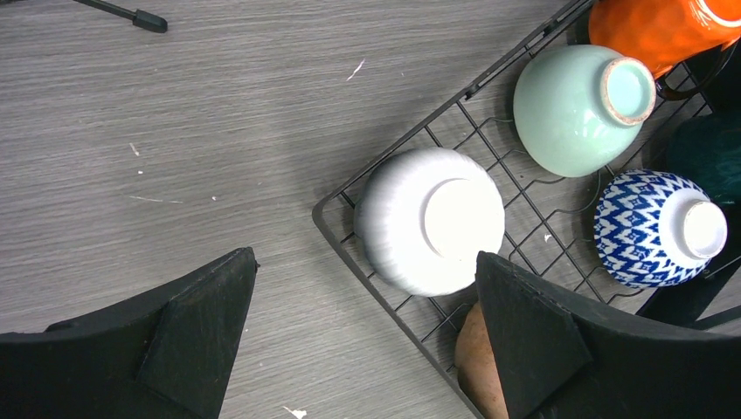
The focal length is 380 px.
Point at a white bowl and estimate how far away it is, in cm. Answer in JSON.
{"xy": [428, 209], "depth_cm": 24.2}
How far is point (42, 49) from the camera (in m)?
0.27
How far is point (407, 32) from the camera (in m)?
0.34
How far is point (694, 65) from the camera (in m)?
0.39
